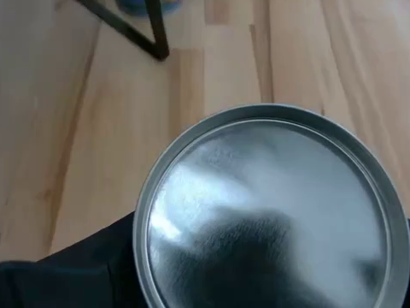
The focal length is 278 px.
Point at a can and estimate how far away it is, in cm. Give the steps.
Location: (270, 217)
Opposite edges: (137, 205), (400, 205)
Size in pixels = 400 − 137 = 263 px
Physical size ≈ 6.8 cm
Distance from the camera = focal length × physical size ÷ size in pixels = 278 × 6.8 ÷ 263 = 7.2 cm
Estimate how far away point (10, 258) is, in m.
0.159
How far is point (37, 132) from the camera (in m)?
0.197
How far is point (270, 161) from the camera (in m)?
0.077
